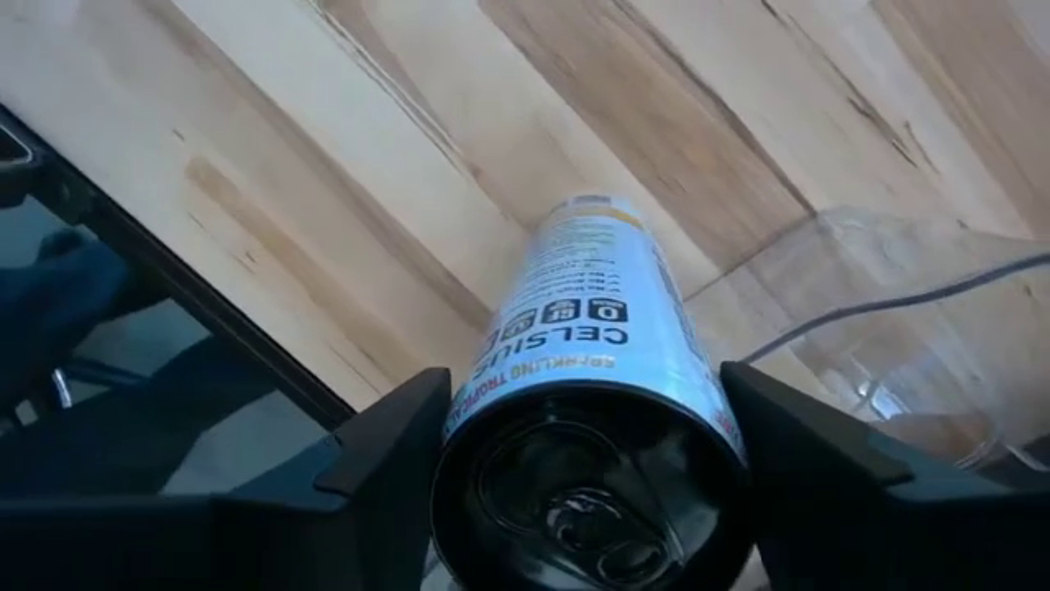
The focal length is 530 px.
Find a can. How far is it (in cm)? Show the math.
Position in the image: (588, 494)
Endpoints: (459, 393), (723, 391)
Size in pixels = sqrt((723 - 459)^2 + (393 - 391)^2) = 264 px
Actual size ≈ 4.5 cm
Depth = focal length * actual size / size in pixels = 530 * 4.5 / 264 = 9.0 cm
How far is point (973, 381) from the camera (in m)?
0.231
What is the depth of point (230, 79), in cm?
20.7
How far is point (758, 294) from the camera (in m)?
0.224
